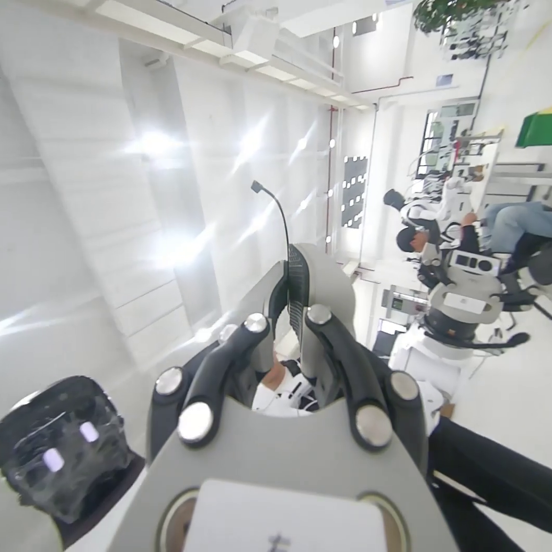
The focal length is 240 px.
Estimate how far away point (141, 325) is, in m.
4.423
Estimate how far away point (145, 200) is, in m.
4.187
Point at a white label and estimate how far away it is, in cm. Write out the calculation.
Position in the image: (235, 516)
Opposite edges: (193, 515), (381, 515)
Size in the image = 381 - 193 = 188 px
True size: about 3.6 cm
Depth = focal length * true size / size in the image = 240 * 3.6 / 188 = 4.6 cm
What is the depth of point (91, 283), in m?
3.933
